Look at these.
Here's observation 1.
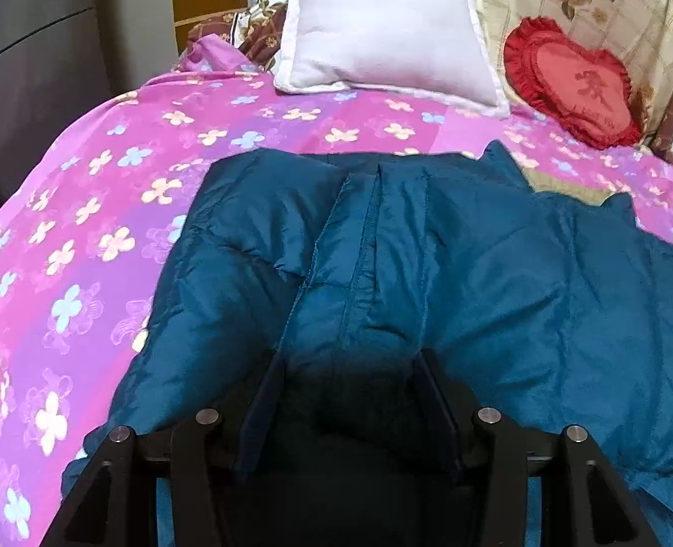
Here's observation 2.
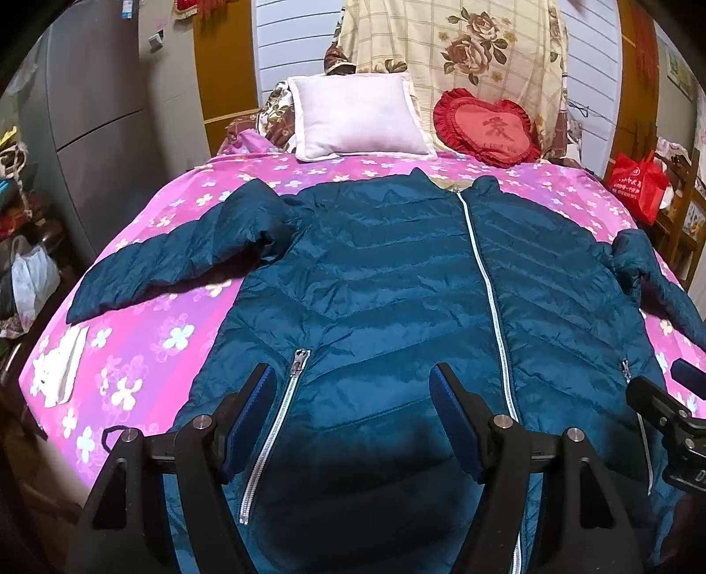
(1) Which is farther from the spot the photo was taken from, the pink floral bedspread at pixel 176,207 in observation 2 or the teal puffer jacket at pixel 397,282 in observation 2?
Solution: The pink floral bedspread.
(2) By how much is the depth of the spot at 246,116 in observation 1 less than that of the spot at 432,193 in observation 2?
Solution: 0.071 m.
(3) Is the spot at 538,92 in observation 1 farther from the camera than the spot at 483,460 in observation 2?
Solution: Yes.
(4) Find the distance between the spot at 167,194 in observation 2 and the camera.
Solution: 0.540 m.
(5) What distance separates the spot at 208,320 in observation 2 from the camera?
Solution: 0.282 m.
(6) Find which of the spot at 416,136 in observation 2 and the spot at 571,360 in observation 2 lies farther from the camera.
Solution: The spot at 416,136 in observation 2.
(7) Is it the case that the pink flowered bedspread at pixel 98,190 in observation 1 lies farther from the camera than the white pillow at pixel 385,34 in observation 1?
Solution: No.
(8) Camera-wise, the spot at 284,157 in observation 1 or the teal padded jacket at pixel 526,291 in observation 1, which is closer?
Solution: The teal padded jacket at pixel 526,291 in observation 1.
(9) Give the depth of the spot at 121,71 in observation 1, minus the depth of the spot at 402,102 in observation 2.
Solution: 0.252 m.
